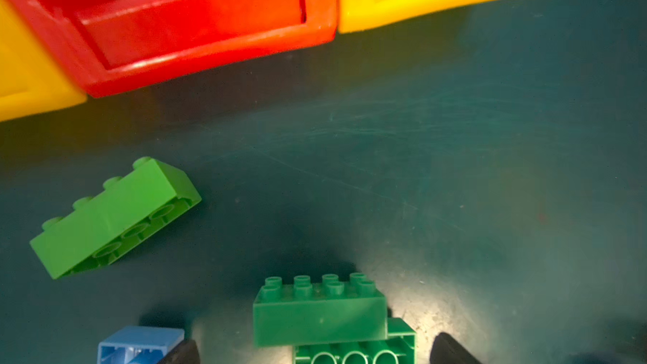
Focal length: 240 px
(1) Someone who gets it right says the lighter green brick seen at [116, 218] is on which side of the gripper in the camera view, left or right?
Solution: left
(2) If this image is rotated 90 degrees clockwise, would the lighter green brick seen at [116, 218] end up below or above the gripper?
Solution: above
